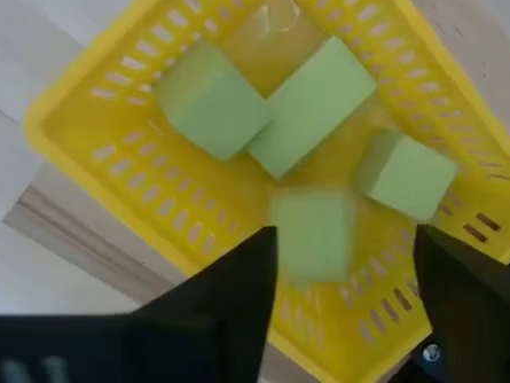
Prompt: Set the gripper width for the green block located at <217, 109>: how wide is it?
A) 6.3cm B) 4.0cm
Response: B)

